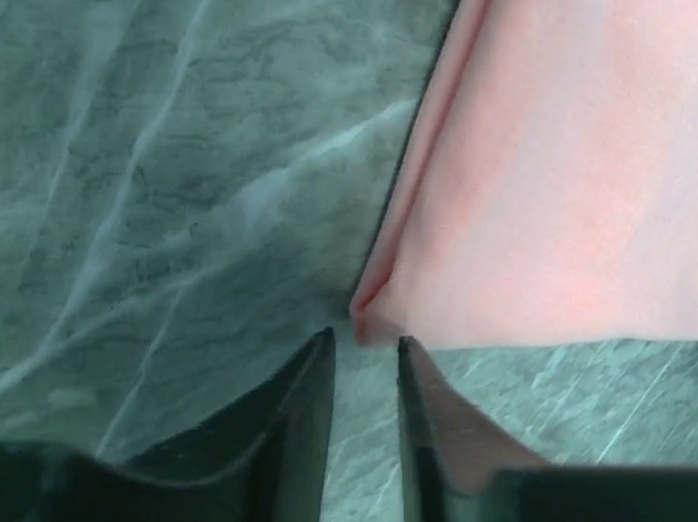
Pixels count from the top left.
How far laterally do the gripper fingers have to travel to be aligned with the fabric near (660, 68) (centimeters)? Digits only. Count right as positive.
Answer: 7.8
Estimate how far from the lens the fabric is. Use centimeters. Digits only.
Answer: 16.1
